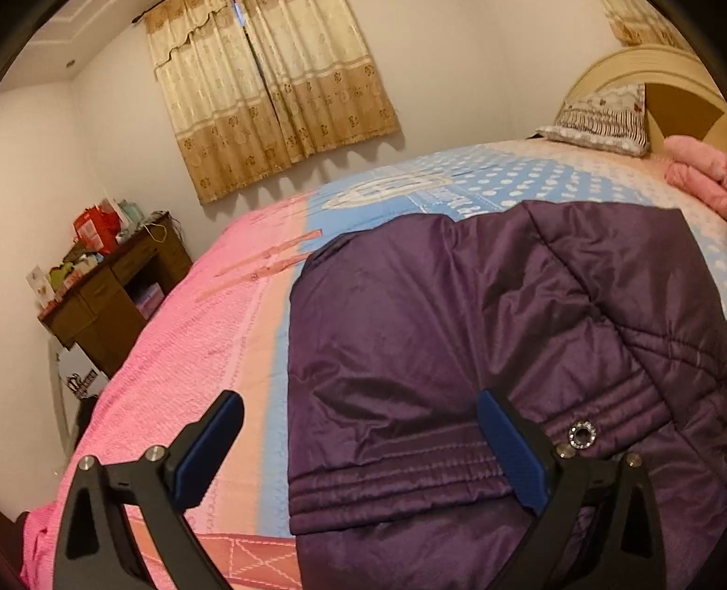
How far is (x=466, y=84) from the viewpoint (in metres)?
1.496

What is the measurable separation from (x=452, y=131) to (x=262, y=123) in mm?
1251

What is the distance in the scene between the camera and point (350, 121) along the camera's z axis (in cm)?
158.3

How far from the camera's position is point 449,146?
5.713 feet

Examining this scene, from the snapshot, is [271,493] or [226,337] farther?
[226,337]

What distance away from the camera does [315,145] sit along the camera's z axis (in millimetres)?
1642

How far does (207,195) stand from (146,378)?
5.842 feet

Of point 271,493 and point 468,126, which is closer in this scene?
point 271,493

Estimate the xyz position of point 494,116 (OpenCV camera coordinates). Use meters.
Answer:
(0.930, -1.284, 1.611)

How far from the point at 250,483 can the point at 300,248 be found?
42.5 cm

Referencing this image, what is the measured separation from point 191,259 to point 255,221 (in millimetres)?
1440

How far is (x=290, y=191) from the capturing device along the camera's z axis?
6.011 ft

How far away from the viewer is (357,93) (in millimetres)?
1490

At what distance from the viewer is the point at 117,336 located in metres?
1.087

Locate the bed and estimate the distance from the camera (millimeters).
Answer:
(189, 328), 398 millimeters

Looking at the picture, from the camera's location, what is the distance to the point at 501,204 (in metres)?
0.444

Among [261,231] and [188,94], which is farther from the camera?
[188,94]

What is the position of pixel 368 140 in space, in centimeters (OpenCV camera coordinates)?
(4.0, -101.4, 170.1)
